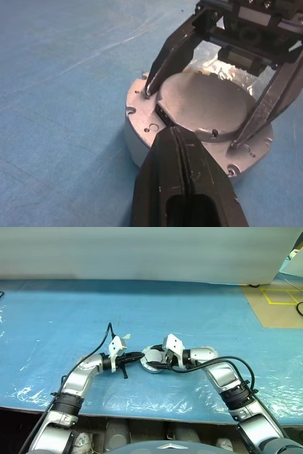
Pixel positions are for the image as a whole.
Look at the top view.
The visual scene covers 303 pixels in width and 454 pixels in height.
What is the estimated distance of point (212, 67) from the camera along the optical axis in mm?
257

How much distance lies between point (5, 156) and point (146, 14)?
13.07 inches

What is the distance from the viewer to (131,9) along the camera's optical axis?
1.227ft

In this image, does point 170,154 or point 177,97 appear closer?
point 170,154

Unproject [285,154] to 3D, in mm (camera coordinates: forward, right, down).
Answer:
(161, 110, 34)

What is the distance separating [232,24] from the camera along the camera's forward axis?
135mm

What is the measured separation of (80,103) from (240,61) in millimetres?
131

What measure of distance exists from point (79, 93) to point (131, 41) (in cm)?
13.1

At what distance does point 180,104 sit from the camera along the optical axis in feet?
0.37

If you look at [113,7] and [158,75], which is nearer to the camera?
[158,75]

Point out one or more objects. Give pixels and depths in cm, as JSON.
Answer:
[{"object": "motor housing", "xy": [141, 140], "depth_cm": 10.4}]

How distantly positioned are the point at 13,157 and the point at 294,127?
0.769 feet

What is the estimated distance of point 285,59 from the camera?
116 millimetres

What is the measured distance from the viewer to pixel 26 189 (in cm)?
11.3

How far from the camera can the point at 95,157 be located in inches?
5.28

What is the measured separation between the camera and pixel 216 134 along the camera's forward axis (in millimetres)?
103

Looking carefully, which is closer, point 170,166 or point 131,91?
point 170,166

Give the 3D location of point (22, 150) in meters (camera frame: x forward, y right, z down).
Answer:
(0.131, -0.085, 0.024)
